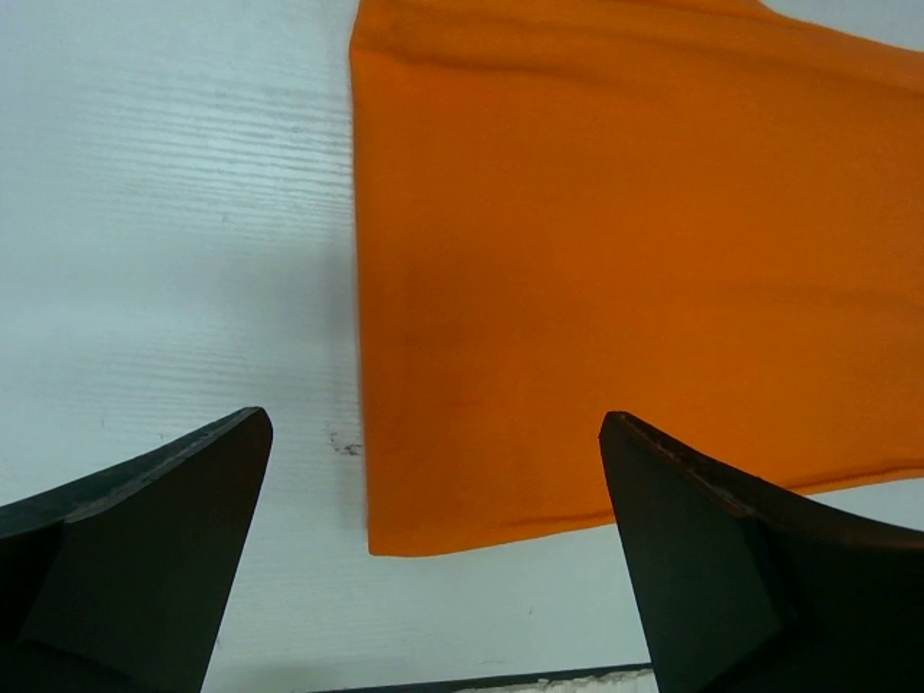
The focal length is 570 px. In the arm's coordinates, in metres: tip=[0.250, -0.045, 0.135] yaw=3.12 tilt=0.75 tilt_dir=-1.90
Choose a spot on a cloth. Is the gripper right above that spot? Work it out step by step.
Cloth: pixel (646, 208)
Where the gripper would land: (379, 352)
Offset right in the image: about 0.127 m
Offset up in the image: about 0.065 m
Image right, in the arm's axes = (cos(yaw), sin(yaw)) = (cos(3.12), sin(3.12)) = (-1.000, 0.022)
Image up, in the arm's axes = (-sin(yaw), cos(yaw)) = (-0.022, -1.000)
Move = offset right * image right + offset up * image up = 0.127 * (-1.000, 0.022) + 0.065 * (-0.022, -1.000) = (-0.128, -0.062) m
New position = tip + move = (0.250, -0.045) + (-0.128, -0.062) = (0.122, -0.107) m
Distance to move = sqrt((-0.128)^2 + (-0.062)^2) = 0.142 m
Lined up (within 0.02 m)? 0.142 >= 0.02, so no
